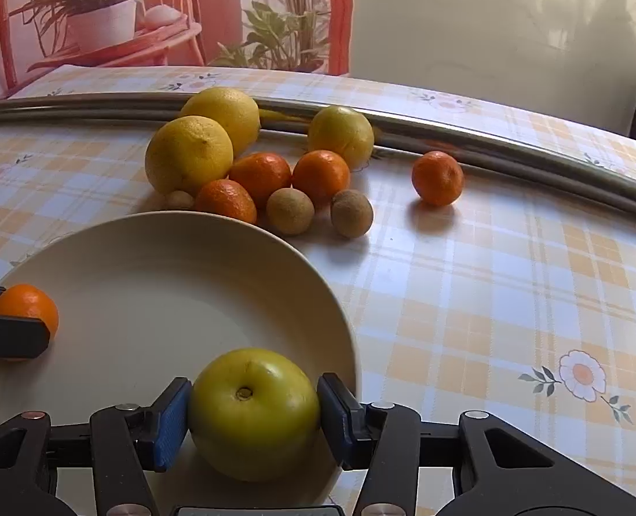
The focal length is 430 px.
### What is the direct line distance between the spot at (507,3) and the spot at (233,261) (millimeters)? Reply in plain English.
Somewhere around 1312 mm.

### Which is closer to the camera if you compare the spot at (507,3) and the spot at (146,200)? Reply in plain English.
Going with the spot at (146,200).

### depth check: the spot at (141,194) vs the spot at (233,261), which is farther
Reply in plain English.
The spot at (141,194), it's more distant.

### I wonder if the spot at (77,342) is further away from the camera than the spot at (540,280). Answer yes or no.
No

